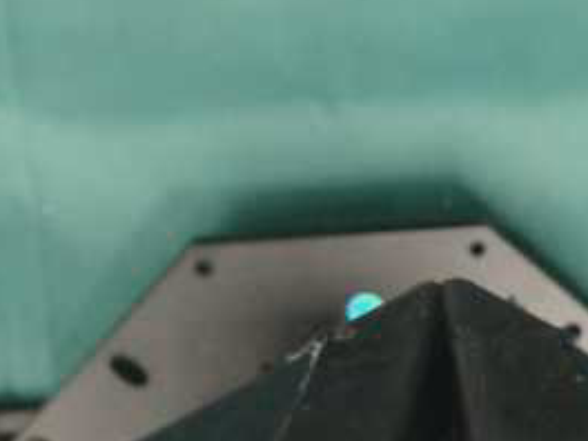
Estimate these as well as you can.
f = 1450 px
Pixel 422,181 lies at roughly 423 millimetres from the camera.
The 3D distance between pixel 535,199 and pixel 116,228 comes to 124 millimetres.
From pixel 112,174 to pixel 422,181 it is 90 millimetres.
